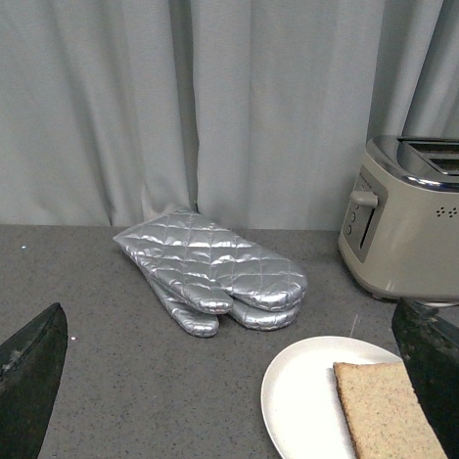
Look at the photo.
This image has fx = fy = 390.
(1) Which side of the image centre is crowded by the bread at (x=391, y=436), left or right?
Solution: Right
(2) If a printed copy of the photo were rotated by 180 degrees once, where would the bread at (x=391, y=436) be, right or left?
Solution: Left
